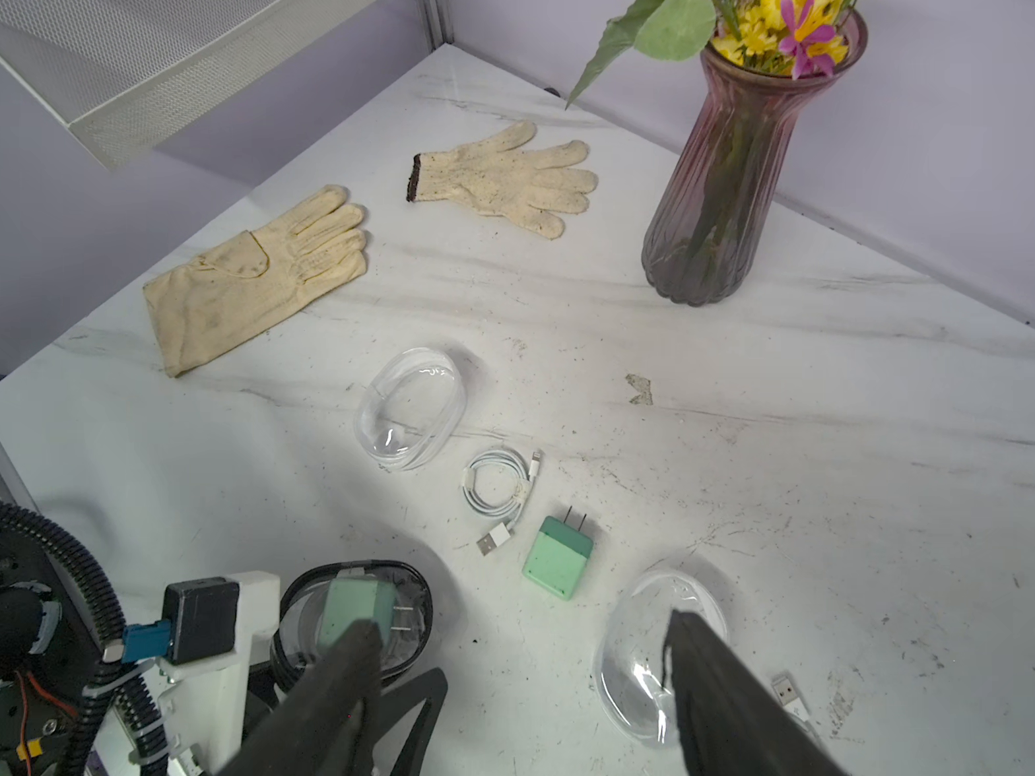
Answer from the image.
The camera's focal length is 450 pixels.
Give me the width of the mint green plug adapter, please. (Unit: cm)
4.2 centimeters
